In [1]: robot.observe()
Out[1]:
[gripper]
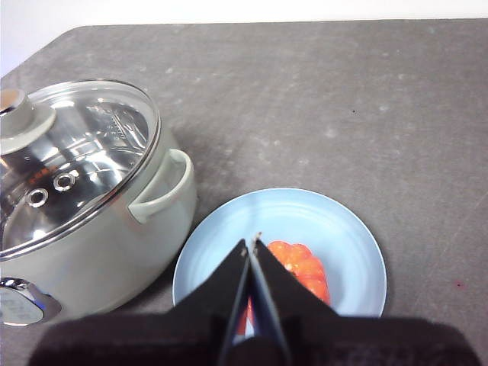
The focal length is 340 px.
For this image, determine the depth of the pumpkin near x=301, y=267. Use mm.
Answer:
287
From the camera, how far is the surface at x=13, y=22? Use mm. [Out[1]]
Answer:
991
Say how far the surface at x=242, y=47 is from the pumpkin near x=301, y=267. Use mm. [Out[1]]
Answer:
524
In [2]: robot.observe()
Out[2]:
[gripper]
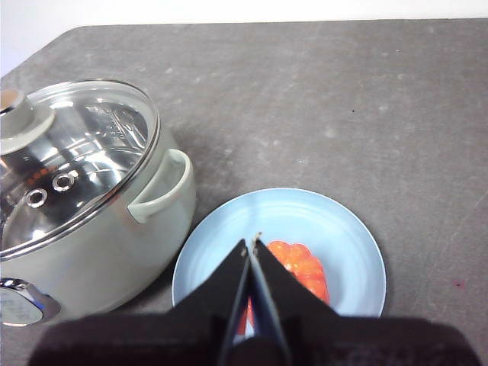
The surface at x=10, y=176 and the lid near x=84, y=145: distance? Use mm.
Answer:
85
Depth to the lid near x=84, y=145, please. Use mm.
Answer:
428
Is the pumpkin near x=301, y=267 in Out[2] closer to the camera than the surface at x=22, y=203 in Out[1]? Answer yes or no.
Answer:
yes
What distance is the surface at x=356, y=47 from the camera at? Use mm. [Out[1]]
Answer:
607
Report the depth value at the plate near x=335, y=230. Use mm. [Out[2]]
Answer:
361
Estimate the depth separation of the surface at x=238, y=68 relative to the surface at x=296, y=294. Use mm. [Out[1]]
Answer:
544
